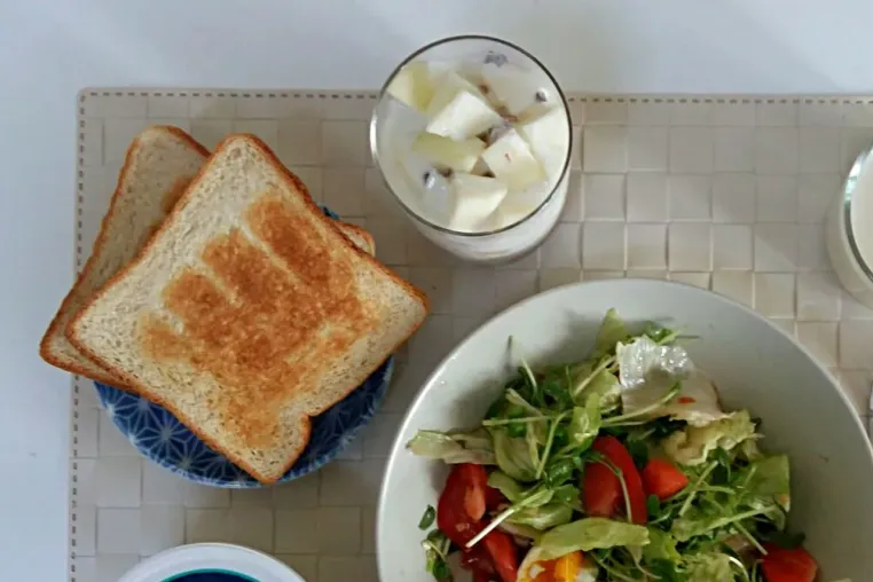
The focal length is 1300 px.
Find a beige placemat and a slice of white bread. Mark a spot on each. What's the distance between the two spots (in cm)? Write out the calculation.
Beige placemat: pixel (608, 227), depth ≈ 59.2 cm
Slice of white bread: pixel (248, 311), depth ≈ 56.0 cm
Difference across the image ≈ 16.2 cm
Depth difference = 59.2 − 56.0 = 3.2 cm
Total distance = √(difference across the image² + depth difference²) = √(16.2² + 3.2²) = 16.5 cm
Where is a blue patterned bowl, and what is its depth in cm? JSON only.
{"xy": [212, 463], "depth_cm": 57.8}
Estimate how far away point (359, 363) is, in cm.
56.9
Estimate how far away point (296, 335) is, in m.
0.56
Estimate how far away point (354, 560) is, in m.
0.59
